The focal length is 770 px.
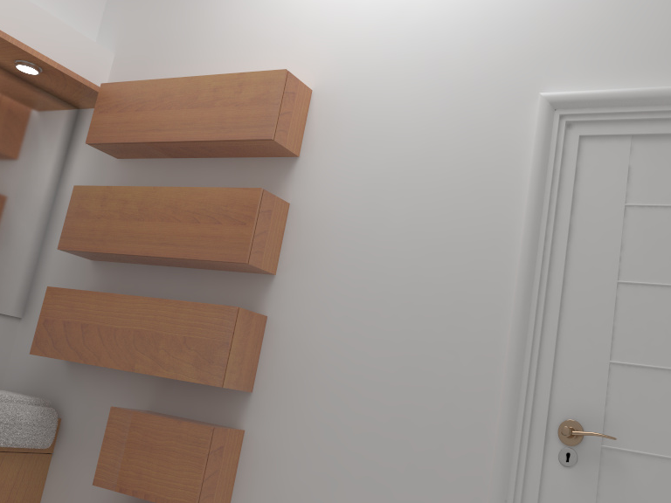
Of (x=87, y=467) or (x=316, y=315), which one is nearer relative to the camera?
(x=316, y=315)

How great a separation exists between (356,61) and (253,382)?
1.11 m

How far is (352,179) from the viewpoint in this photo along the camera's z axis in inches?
98.0

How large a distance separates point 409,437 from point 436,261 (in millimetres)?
508

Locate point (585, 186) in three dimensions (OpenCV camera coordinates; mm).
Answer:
(686, -178, 2088)

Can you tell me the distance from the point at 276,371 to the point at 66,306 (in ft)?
2.73

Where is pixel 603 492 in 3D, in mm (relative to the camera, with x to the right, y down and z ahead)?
(654, 588, 1876)

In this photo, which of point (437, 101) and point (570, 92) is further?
point (437, 101)

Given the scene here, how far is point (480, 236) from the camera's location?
7.26ft

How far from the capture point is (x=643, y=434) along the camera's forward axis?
6.11ft

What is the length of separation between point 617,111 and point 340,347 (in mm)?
1048

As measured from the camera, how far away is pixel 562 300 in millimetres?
2041

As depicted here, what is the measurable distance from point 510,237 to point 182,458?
1.16 metres

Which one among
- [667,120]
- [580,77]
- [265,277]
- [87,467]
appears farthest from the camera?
[87,467]

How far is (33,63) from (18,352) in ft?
3.60

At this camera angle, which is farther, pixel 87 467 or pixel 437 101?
pixel 87 467

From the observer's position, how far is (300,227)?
254cm

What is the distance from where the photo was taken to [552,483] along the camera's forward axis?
6.36 feet

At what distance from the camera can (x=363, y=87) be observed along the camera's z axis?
256 centimetres

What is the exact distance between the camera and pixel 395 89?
249cm

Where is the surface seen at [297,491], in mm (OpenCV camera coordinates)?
(-110, 704, 2302)

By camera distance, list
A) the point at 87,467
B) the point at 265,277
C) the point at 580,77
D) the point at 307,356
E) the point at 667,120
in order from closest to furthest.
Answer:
the point at 667,120 < the point at 580,77 < the point at 307,356 < the point at 265,277 < the point at 87,467

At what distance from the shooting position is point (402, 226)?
2.35 metres
